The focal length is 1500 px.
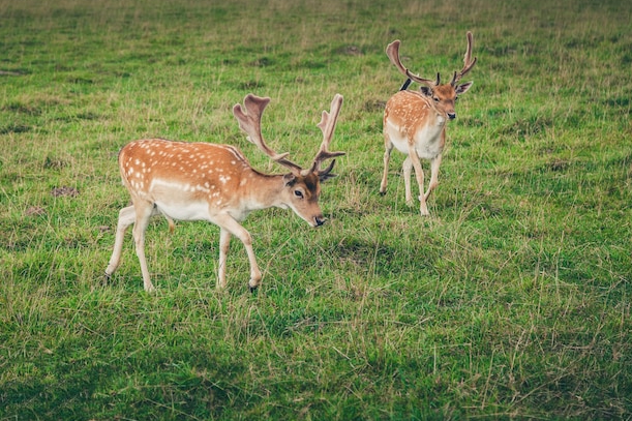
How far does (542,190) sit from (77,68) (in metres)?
14.3

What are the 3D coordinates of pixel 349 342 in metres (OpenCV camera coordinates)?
(0.20, 0.80, 9.09)

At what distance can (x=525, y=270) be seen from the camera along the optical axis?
1124 centimetres

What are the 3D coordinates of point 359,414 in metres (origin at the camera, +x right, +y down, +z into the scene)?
(0.23, 1.06, 7.83)

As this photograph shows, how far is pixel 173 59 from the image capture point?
93.2 ft

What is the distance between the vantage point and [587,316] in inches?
387

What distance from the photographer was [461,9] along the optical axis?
37.2 metres

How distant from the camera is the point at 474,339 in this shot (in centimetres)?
929

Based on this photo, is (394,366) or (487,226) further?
(487,226)

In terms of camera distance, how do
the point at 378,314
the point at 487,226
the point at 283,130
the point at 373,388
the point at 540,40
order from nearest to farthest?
the point at 373,388 → the point at 378,314 → the point at 487,226 → the point at 283,130 → the point at 540,40

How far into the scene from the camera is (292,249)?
12016 millimetres

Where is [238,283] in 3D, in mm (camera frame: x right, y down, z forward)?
(-559, 529, 10813)

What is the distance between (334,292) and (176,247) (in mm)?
2132

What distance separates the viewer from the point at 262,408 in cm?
795

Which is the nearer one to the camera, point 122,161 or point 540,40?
point 122,161

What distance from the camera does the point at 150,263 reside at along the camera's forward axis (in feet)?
38.0

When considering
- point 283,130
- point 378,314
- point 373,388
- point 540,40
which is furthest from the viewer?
point 540,40

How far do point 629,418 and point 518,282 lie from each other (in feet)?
10.5

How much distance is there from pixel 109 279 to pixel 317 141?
25.2 feet

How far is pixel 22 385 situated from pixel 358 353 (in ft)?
6.46

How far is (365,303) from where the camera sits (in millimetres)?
10071

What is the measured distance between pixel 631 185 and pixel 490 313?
222 inches
